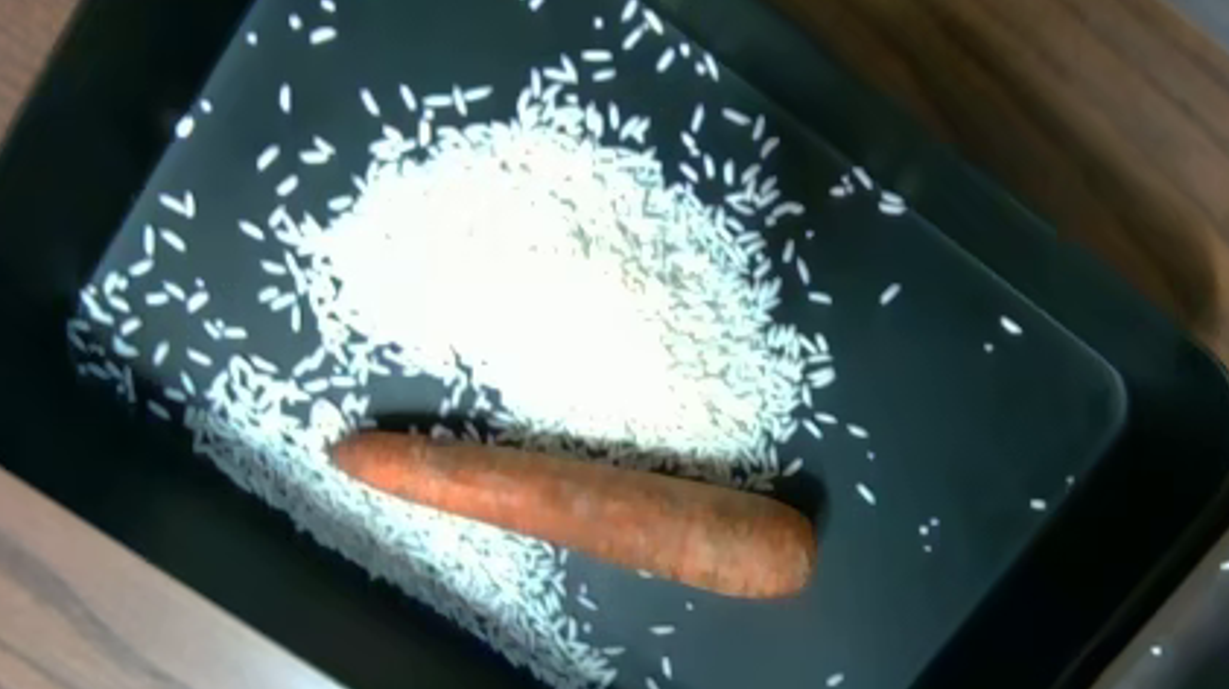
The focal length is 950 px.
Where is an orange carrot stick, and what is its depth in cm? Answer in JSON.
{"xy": [576, 503], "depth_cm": 24.1}
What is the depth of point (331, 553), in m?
0.262
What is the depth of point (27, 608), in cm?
26.9
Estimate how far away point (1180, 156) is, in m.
0.248
